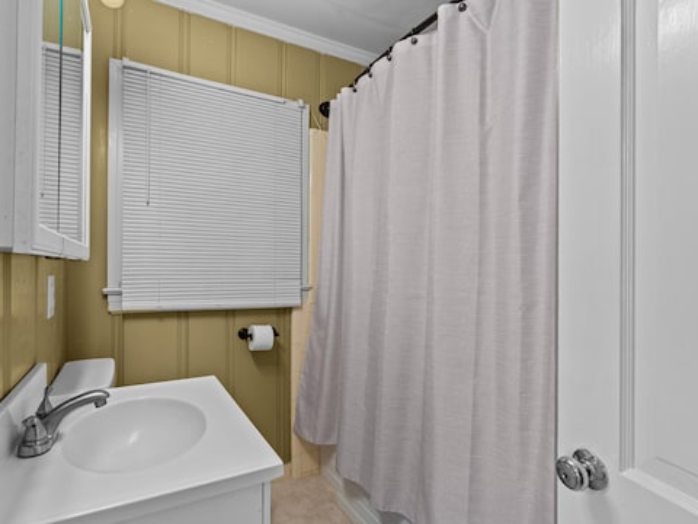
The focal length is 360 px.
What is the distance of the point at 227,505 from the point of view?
742 mm

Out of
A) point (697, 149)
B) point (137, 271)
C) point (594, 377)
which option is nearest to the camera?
point (697, 149)

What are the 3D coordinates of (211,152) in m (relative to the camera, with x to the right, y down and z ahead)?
(-0.61, -0.49, 1.55)

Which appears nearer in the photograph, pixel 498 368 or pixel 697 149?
pixel 697 149

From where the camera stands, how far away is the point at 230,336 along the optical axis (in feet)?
5.35

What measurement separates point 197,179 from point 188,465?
3.74 feet

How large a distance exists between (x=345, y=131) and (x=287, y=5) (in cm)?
62

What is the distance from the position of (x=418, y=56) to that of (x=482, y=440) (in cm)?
119

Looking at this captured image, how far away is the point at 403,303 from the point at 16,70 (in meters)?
1.10

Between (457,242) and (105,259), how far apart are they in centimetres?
131

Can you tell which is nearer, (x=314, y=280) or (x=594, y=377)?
(x=594, y=377)

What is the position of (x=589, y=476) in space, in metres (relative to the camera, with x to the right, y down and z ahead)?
(0.38, 0.34, 0.61)

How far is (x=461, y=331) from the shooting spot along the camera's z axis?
1036mm

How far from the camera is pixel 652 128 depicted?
56 centimetres

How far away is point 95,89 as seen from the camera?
1.35 m

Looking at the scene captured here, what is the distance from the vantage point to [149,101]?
1.42 metres

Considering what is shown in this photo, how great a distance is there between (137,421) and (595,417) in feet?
3.92

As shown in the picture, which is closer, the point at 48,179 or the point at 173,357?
the point at 48,179

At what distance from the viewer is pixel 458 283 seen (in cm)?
105

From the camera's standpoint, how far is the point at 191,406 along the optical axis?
1.10m

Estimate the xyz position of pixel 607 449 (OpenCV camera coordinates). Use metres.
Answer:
(0.40, 0.29, 0.60)

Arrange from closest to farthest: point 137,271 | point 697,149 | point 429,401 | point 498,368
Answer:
point 697,149 < point 498,368 < point 429,401 < point 137,271

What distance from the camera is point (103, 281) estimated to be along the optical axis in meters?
1.36
